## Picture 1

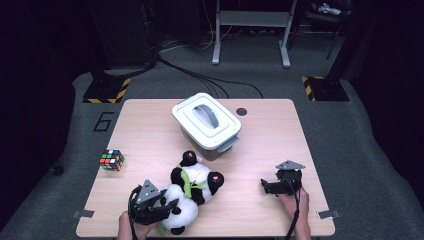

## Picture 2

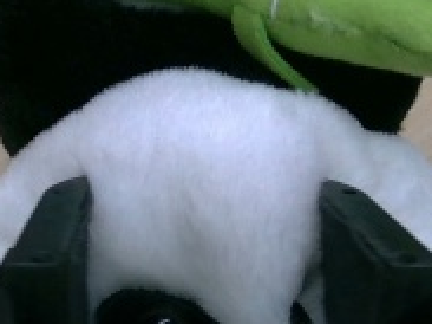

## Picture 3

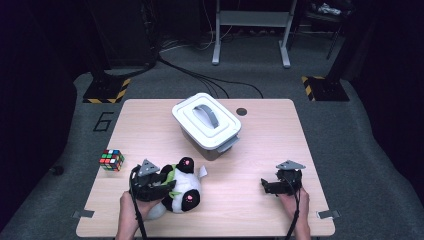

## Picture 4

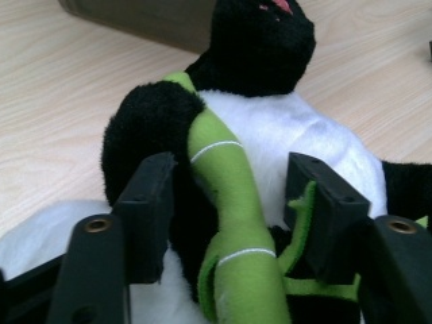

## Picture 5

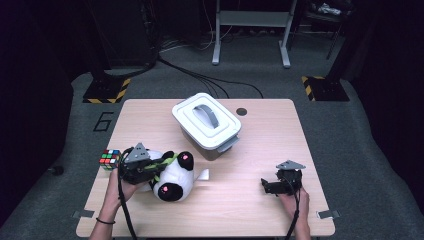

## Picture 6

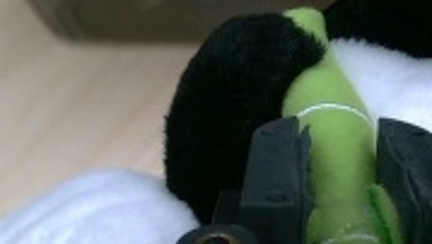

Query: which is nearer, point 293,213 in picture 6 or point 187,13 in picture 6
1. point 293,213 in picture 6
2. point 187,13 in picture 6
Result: 1
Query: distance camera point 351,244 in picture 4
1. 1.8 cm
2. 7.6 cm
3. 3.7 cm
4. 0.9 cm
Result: 2
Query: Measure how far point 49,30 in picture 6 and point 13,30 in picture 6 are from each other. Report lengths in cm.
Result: 2.3 cm.
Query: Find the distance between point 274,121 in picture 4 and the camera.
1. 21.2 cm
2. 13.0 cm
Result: 2
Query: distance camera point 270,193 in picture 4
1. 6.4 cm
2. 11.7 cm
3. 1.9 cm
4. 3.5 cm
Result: 2
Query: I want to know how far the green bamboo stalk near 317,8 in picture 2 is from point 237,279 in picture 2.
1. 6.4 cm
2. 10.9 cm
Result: 1
